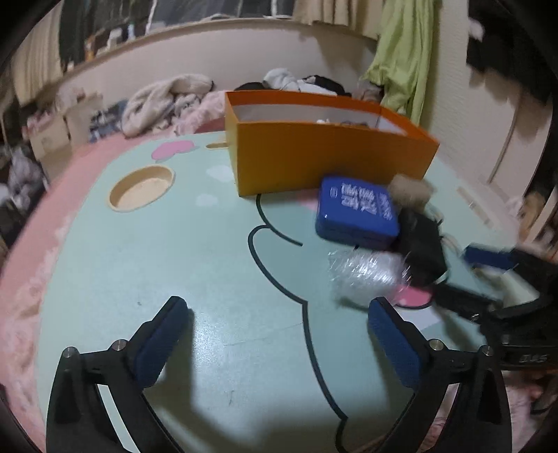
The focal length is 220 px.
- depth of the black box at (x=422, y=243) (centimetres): 12
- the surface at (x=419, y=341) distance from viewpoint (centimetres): 6
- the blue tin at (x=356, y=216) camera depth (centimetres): 15
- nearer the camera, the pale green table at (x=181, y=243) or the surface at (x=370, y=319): surface at (x=370, y=319)
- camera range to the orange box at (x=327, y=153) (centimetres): 17
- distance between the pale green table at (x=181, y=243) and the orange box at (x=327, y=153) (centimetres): 14
